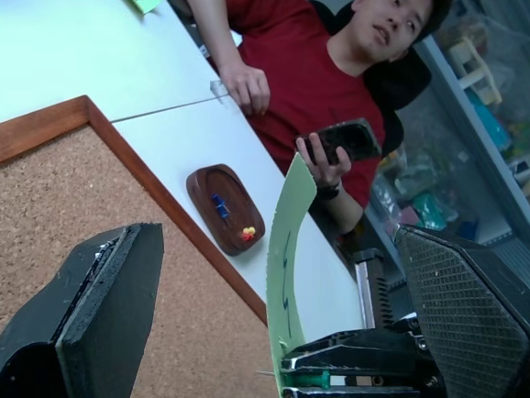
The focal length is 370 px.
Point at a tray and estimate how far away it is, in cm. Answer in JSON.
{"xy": [207, 184], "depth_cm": 34.9}
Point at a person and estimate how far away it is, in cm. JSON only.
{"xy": [312, 70], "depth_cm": 84.1}
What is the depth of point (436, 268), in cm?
8.5
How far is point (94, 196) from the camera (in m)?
0.22
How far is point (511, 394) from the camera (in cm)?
6.2
